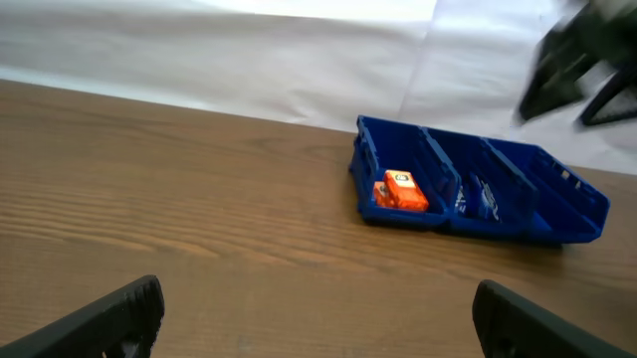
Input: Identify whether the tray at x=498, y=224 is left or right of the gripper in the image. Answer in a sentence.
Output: To center on the tray at x=498, y=224, the arm must translate right.
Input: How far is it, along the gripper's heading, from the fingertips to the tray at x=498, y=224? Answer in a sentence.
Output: Along the tool axis, the tray at x=498, y=224 sits beyond the tool tip by 27 cm.
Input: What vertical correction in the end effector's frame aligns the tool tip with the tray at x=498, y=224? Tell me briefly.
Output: The gripper should go 15 cm down.
